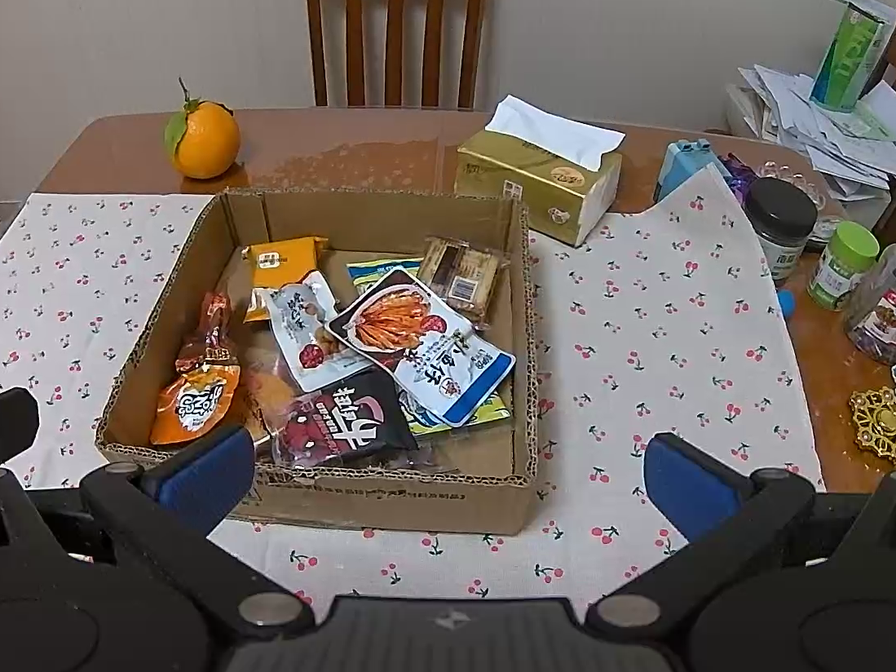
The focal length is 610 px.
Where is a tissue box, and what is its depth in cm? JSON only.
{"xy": [564, 199], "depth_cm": 51.7}
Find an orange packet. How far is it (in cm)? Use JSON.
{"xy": [193, 404], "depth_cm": 37.1}
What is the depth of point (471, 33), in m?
1.169
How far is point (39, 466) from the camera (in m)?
0.362
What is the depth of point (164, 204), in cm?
57.1
